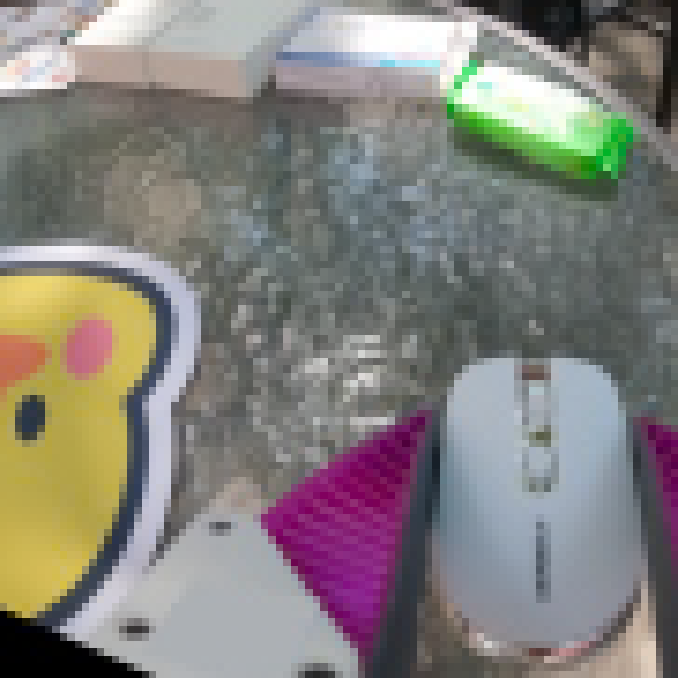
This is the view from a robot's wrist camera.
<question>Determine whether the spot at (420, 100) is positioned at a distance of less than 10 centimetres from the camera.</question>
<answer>No.</answer>
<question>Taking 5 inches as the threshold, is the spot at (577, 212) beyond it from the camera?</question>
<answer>Yes.</answer>
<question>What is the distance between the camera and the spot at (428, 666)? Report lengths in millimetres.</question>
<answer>Approx. 165 millimetres.</answer>
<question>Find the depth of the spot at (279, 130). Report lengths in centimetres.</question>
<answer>Approx. 32.2 centimetres.</answer>
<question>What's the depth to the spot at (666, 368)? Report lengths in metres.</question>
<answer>Approx. 0.205 metres.</answer>
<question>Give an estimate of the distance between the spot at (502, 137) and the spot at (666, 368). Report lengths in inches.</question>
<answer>Approx. 5.4 inches.</answer>
